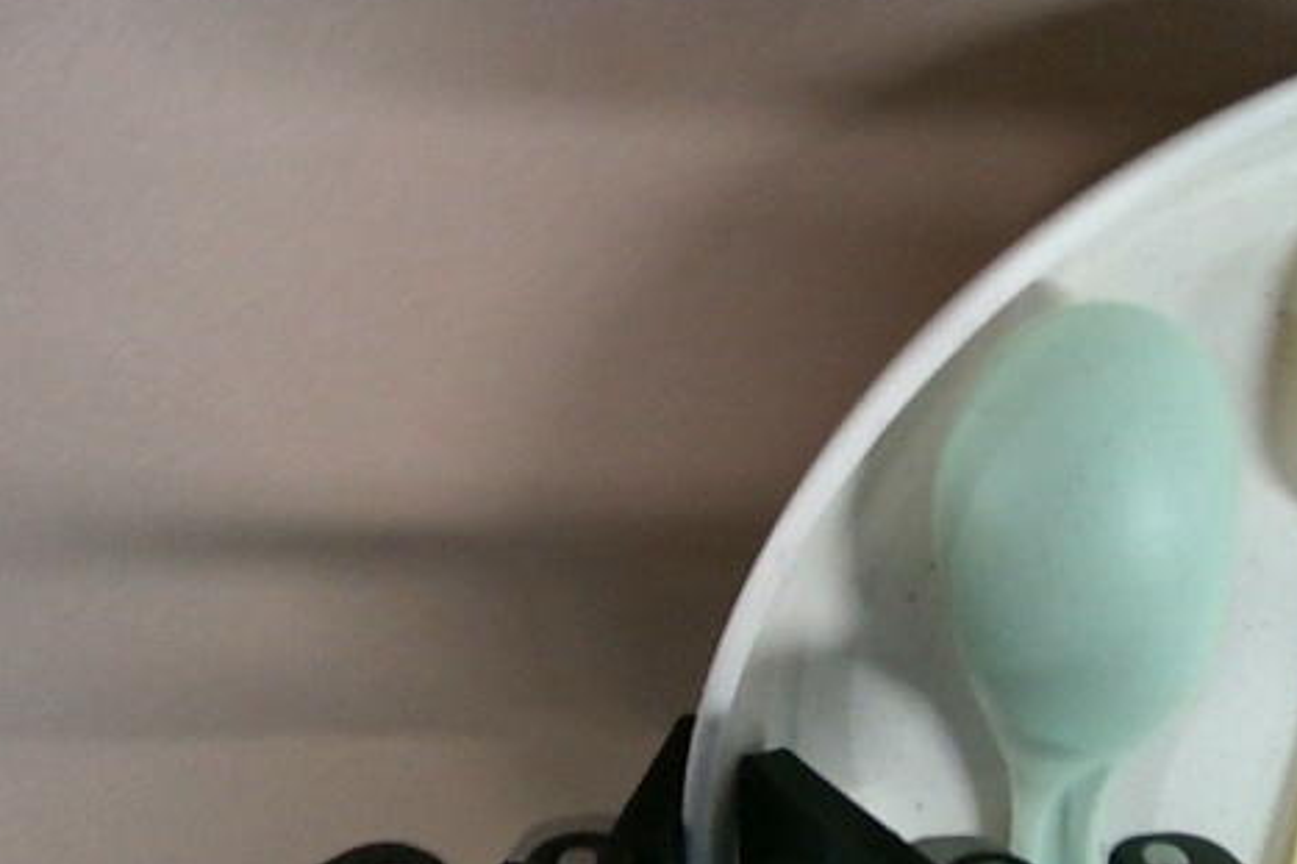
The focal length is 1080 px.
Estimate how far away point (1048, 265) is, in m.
0.125
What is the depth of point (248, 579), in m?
0.153
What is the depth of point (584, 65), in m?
0.125
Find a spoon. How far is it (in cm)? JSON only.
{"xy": [1090, 465], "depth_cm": 13.2}
